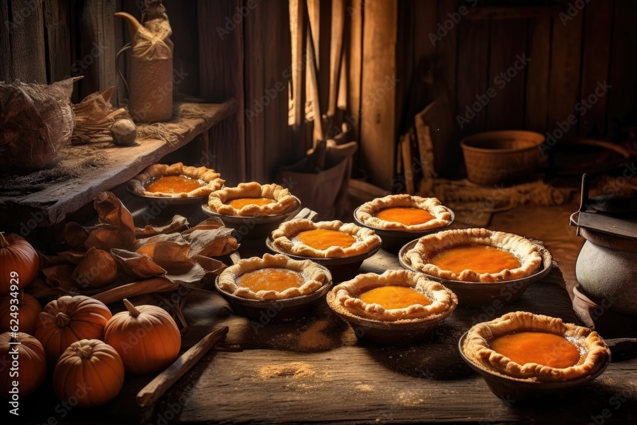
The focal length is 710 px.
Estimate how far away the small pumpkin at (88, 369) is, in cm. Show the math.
Opposite edges: (52, 374), (125, 374)
Real size ≈ 25.8 cm
Size in the image = 125 − 52 = 73 px
Distance = focal length × real size / size in the image = 710 × 25.8 / 73 = 250.9 cm
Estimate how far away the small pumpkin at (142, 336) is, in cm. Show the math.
Opposite edges: (103, 337), (181, 337)
Real size ≈ 29.8 cm
Size in the image = 181 − 103 = 78 px
Distance = focal length × real size / size in the image = 710 × 29.8 / 78 = 271.3 cm
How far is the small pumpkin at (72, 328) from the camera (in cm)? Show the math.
Opposite edges: (36, 338), (106, 306)
Real size ≈ 30.2 cm
Size in the image = √((106 − 36)² + (338 − 306)²) = 77 px
Distance = focal length × real size / size in the image = 710 × 30.2 / 77 = 278.5 cm
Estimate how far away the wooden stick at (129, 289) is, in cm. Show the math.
Opposite edges: (95, 298), (173, 282)
Real size ≈ 35.6 cm
Size in the image = √((173 − 95)² + (298 − 282)²) = 80 px
Distance = focal length × real size / size in the image = 710 × 35.6 / 80 = 315.9 cm
